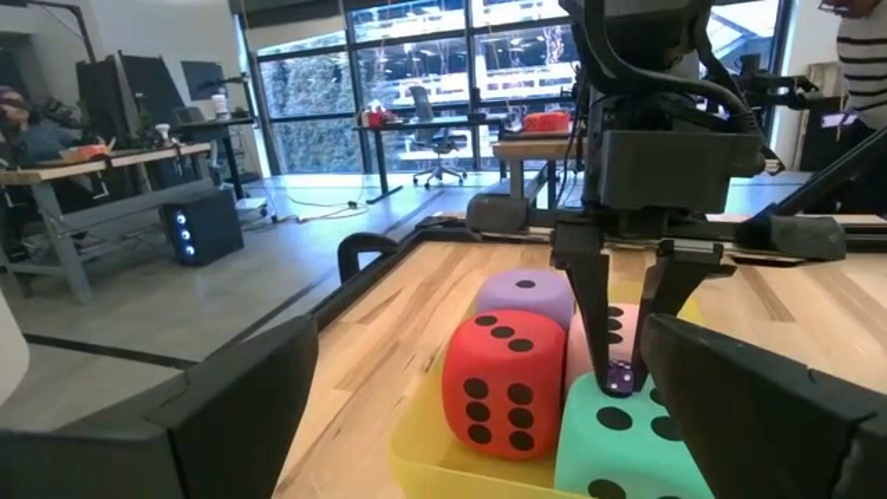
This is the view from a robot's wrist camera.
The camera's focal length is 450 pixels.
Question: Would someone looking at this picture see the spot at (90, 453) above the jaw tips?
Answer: No.

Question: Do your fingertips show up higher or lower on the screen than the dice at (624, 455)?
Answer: Higher.

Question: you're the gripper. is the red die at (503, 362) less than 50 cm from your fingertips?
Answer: Yes.

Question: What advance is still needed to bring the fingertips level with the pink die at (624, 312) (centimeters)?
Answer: Around 19.8 cm.

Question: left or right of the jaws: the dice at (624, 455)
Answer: Right.

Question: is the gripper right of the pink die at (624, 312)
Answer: No.

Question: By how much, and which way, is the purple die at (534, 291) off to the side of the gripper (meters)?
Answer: 0.062 m right.

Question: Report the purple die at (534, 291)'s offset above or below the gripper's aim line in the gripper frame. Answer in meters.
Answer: 0.103 m down.

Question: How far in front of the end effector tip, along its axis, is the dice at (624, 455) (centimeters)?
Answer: Around 6.5 cm.

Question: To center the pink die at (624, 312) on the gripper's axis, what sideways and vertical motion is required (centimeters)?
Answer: 11.9 cm right, 9.7 cm down.

